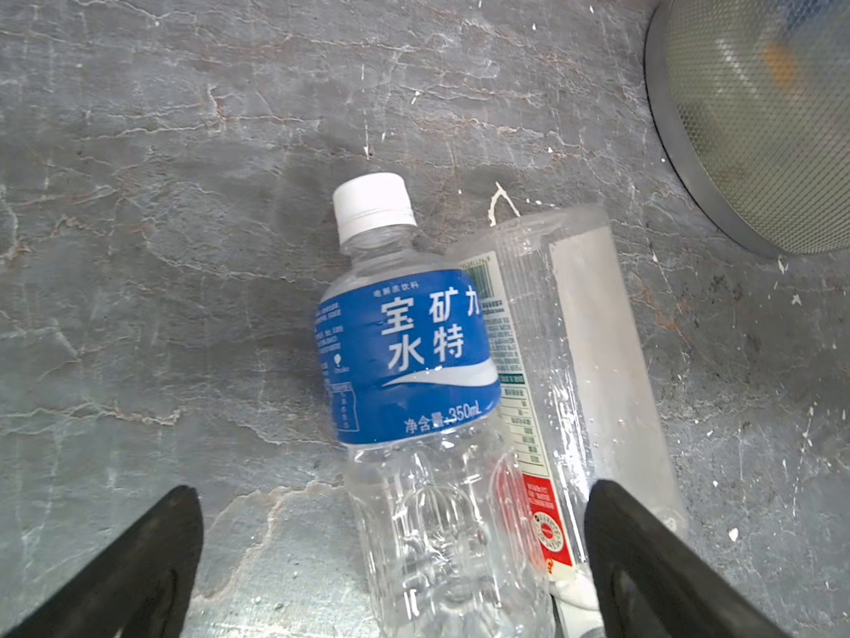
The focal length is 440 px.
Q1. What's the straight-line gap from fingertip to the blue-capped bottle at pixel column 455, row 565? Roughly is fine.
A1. Around 58 millimeters

